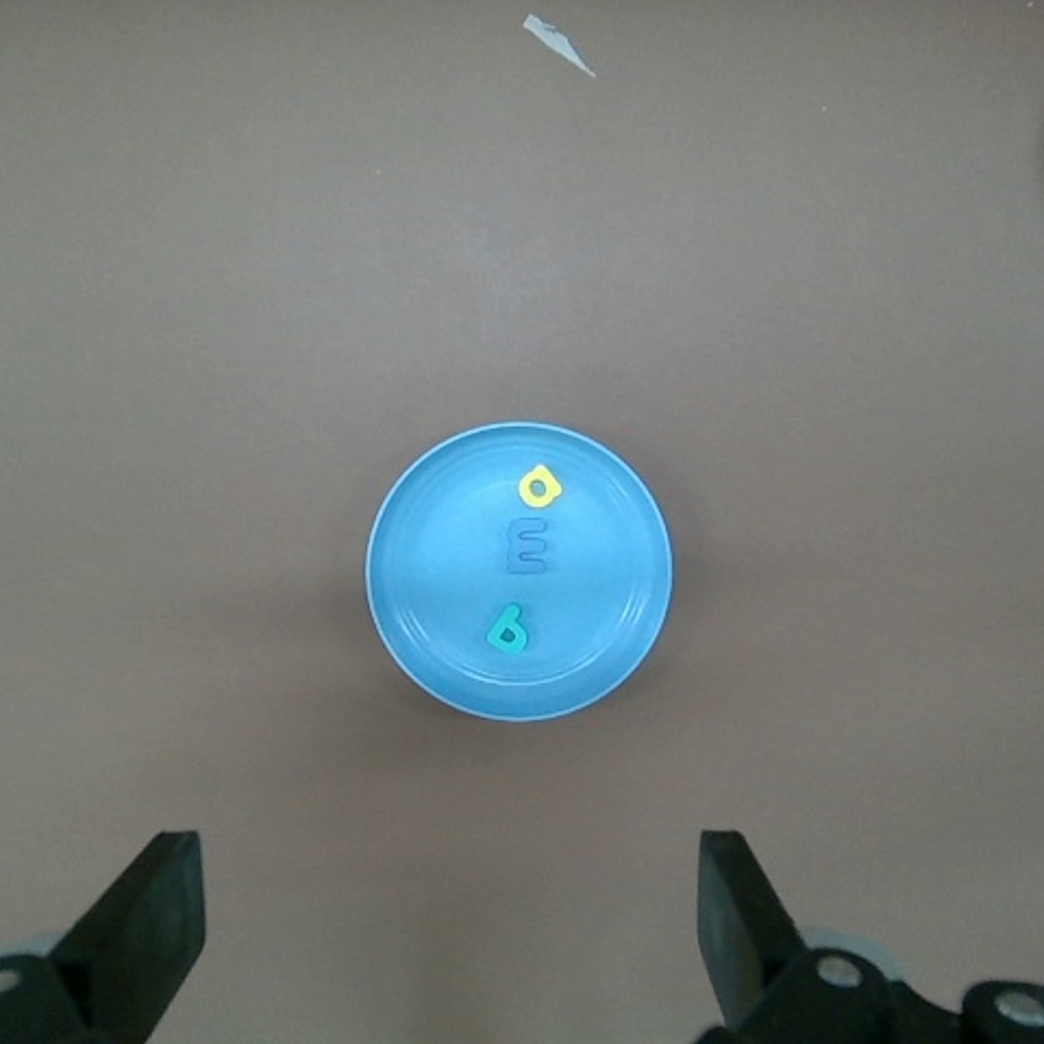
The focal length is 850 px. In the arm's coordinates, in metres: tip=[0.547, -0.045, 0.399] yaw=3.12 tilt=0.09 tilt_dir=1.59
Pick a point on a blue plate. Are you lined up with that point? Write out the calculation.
Blue plate: pixel (516, 564)
Spot straight below the gripper: (489, 516)
Error right in the picture ≈ 0.018 m
Error up in the picture ≈ -0.033 m
Picture right, in the arm's axes = (cos(yaw), sin(yaw)) = (cos(3.12), sin(3.12)) = (-1.000, 0.022)
Picture up, in the arm's axes = (-sin(yaw), cos(yaw)) = (-0.022, -1.000)
Move = error right × picture right + error up × picture up = 0.018 × (-1.000, 0.022) + (-0.033) × (-0.022, -1.000) = (-0.017, 0.033) m
New position = tip + move = (0.547, -0.045) + (-0.017, 0.033) = (0.530, -0.012) m
Length of the move = √((-0.017)² + 0.033²) = 0.037 m
Lined up (within 0.02 m)? 0.037 ≥ 0.02, so no
